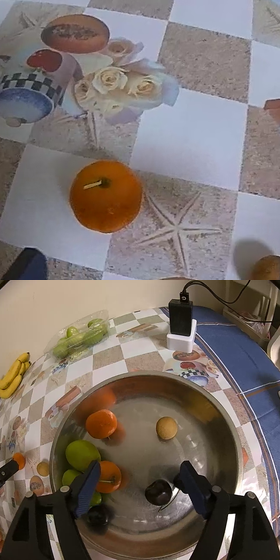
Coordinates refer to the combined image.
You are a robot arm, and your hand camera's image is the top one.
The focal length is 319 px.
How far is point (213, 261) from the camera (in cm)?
16.9
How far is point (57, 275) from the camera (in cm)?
15.8
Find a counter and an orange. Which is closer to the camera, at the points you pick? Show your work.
Counter: at (207, 46), depth ≈ 22.2 cm
Orange: at (106, 196), depth ≈ 14.8 cm
Compare the depths: 14.8 < 22.2
Closer: orange
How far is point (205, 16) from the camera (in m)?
0.23
